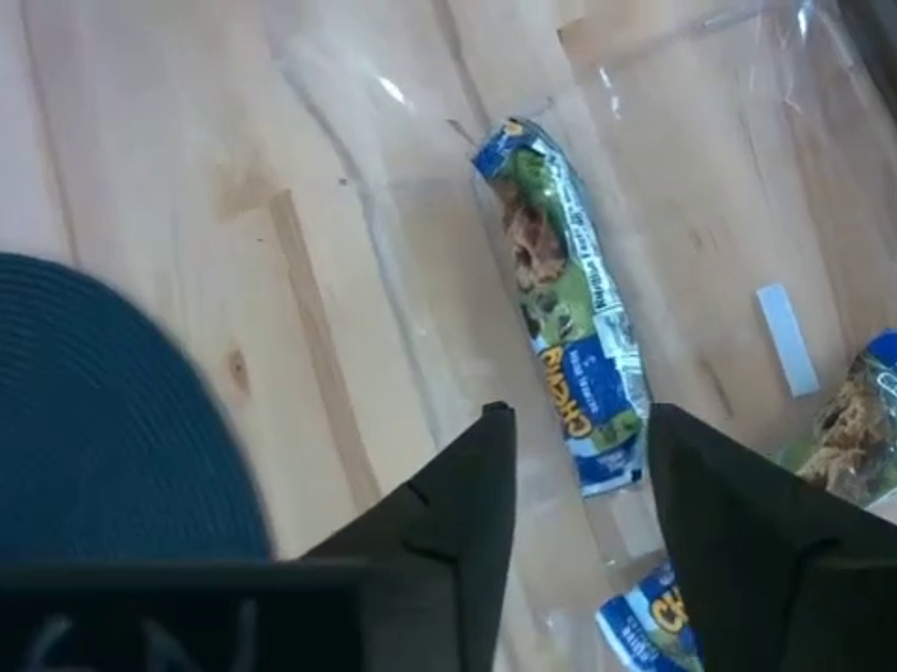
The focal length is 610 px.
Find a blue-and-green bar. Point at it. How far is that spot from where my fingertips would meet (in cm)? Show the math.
Where the fingertips would meet: at (596, 435), depth: about 10.9 cm
Blue-and-green bar: at (559, 346), depth: about 20.3 cm
Forward = object depth - fingertip depth = 20.3 - 10.9 = 9.4 cm
Right of the fingertips: about -0.3 cm
Down from the fingertips: about -1.4 cm
Straight-line distance = sqrt(forward^2 + right^2 + down^2) = sqrt(9.4^2 + (-0.3)^2 + (-1.4)^2) = 9.5 cm
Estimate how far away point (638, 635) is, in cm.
18.6
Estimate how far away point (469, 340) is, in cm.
23.7
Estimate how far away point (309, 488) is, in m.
0.25
